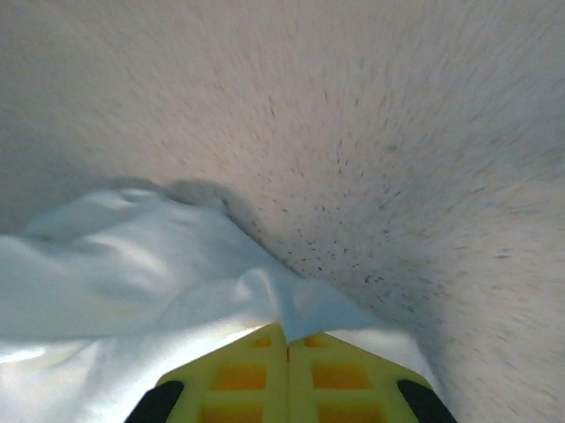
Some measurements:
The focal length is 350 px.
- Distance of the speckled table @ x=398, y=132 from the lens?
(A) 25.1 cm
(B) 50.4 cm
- (A) 25.1 cm
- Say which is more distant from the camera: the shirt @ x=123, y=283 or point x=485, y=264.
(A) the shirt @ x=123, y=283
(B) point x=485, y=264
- (A) the shirt @ x=123, y=283
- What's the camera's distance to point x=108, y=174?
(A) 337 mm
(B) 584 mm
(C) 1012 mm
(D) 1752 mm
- (A) 337 mm
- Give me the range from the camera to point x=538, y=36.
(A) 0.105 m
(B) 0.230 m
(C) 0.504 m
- (B) 0.230 m
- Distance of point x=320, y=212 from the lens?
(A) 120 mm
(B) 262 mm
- (B) 262 mm
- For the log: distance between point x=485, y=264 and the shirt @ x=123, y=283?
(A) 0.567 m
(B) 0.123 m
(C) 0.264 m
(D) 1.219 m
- (C) 0.264 m
